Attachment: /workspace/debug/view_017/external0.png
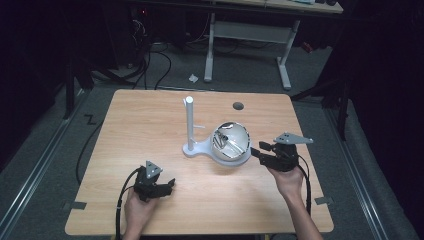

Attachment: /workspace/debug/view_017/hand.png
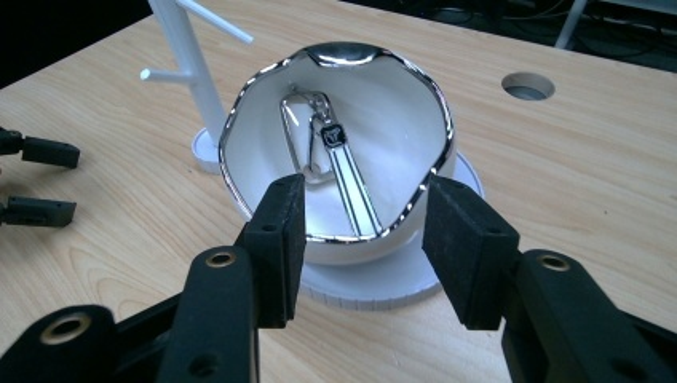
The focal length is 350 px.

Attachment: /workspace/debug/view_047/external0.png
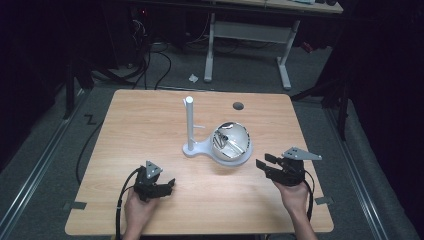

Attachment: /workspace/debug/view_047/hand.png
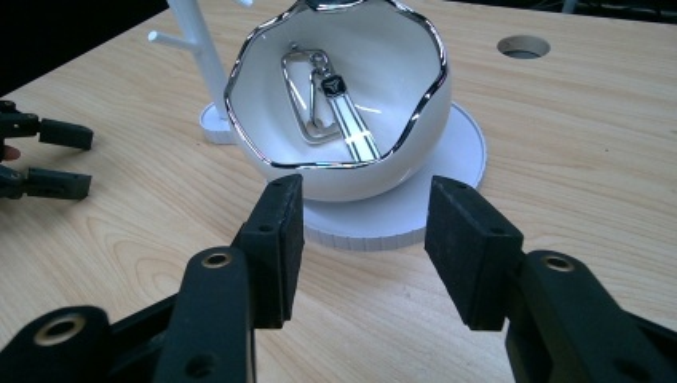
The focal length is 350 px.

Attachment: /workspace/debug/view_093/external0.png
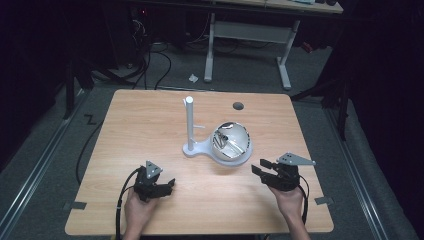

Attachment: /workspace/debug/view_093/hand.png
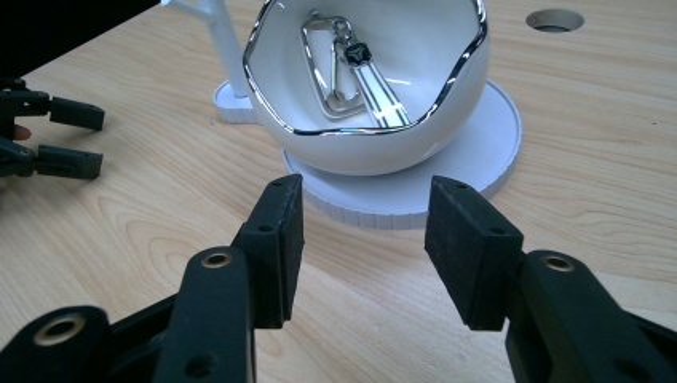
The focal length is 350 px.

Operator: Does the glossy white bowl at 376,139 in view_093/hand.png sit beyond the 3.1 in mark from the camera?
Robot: Yes.
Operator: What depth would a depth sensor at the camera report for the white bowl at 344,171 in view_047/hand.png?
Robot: Estimated at 7.0 in.
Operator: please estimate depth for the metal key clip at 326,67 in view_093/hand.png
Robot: About 9.4 in.
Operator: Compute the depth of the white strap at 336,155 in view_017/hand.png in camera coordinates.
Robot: It's roughly 8.8 in from the lens.
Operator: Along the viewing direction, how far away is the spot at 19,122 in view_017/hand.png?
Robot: Depth: 15.2 in.
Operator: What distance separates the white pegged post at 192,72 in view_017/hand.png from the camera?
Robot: I'd estimate 9.9 in.
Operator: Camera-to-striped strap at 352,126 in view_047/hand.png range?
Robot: Roughly 8.6 in from the viewpoint.
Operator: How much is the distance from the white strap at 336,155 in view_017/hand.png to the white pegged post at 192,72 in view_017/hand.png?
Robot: About 4.9 in, straight-line.
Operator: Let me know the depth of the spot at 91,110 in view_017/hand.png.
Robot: Looks like 15.3 in.
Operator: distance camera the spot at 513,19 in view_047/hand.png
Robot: Approximately 15.4 in.
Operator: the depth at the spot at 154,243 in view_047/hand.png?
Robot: Maybe 10.0 in.
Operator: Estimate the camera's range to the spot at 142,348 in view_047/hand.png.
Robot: I'd estimate 2.5 in.
